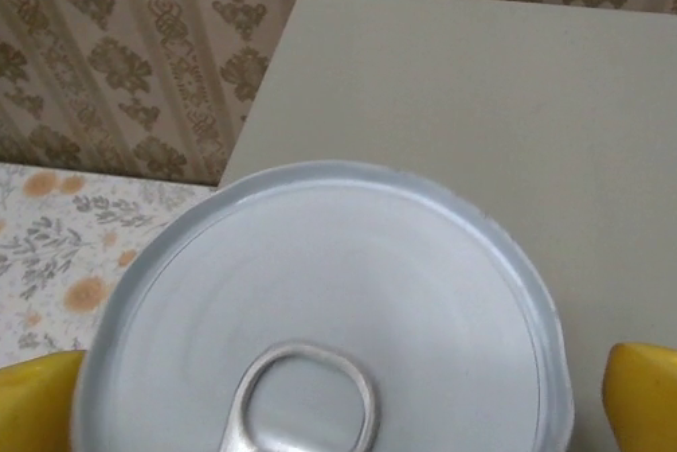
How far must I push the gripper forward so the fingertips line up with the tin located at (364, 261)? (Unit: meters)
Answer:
0.008 meters.
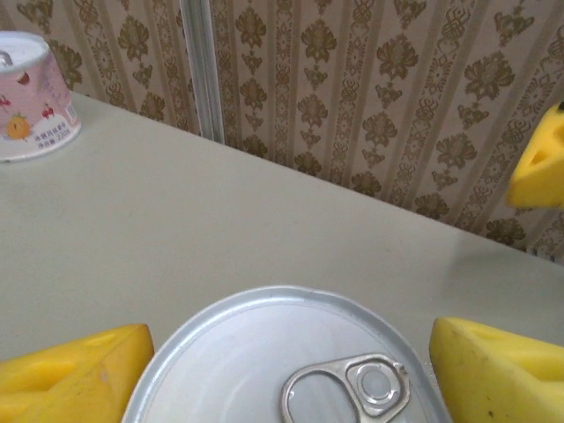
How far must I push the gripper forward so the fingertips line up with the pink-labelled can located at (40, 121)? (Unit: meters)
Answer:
0.171 meters.
